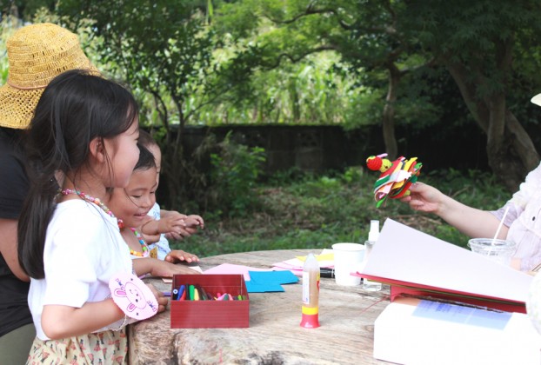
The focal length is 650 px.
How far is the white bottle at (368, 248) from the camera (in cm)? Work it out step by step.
Endpoints: (370, 220), (373, 291)
True size: about 23.5 cm
Size in pixels = sqrt((373 - 370)^2 + (291 - 220)^2) = 71 px
Distance from the camera = focal length * true size / size in pixels = 650 * 23.5 / 71 = 215.1 cm
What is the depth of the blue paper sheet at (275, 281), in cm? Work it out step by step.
Endpoints: (245, 281), (298, 281)
True size: about 18.1 cm
Size in pixels = 298 - 245 = 53 px
Distance from the camera = focal length * true size / size in pixels = 650 * 18.1 / 53 = 222.0 cm
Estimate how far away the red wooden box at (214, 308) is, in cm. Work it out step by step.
Endpoints: (170, 301), (249, 301)
True size: about 20.8 cm
Size in pixels = 249 - 170 = 79 px
Distance from the camera = focal length * true size / size in pixels = 650 * 20.8 / 79 = 171.1 cm
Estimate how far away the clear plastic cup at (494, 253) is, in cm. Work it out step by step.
Endpoints: (468, 240), (513, 254)
True size: about 14.0 cm
Size in pixels = sqrt((513 - 468)^2 + (254 - 240)^2) = 47 px
Distance from the camera = focal length * true size / size in pixels = 650 * 14.0 / 47 = 193.6 cm
